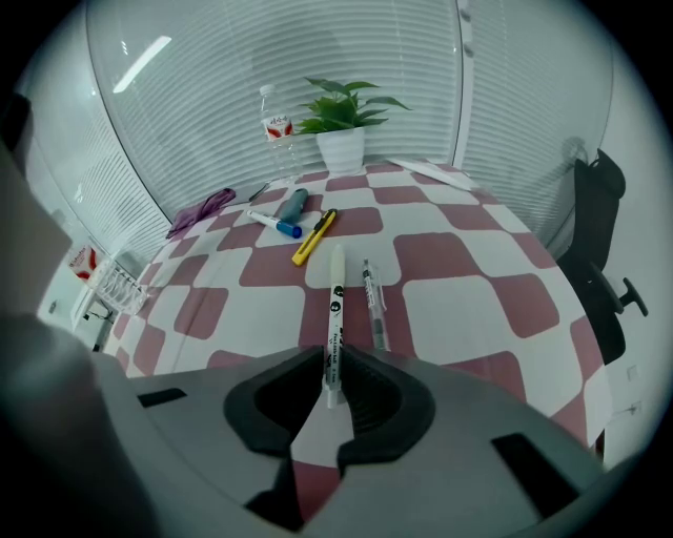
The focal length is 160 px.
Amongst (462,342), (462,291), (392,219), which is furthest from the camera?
(392,219)

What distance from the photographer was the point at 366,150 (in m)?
0.38

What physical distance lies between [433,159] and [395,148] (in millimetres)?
116

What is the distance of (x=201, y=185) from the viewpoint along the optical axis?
424mm

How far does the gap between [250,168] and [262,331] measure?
1.639 feet

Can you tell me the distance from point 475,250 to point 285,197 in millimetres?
333

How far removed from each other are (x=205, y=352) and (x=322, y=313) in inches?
4.90

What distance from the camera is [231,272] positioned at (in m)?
0.18

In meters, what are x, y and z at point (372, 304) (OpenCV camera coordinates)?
(0.029, 0.029, 0.120)

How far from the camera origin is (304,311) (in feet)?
0.44

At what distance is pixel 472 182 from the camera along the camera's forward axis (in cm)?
24.6

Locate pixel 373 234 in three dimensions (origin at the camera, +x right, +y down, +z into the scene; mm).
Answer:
(46, -38, 184)

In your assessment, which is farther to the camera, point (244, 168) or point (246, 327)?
point (244, 168)

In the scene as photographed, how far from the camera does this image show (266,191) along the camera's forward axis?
0.35m

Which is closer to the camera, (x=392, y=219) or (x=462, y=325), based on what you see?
(x=462, y=325)

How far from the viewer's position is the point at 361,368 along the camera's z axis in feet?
0.25

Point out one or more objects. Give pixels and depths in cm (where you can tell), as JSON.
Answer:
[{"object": "clear pen", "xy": [375, 306]}, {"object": "white pen", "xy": [334, 298], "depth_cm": 12.8}, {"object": "purple cloth", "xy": [200, 213], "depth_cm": 33.6}, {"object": "yellow utility knife", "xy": [314, 236], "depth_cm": 19.0}, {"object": "bottle", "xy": [277, 130], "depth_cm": 26.3}, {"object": "tabletop", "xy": [463, 306], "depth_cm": 11.0}]

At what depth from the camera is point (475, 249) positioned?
0.472 ft
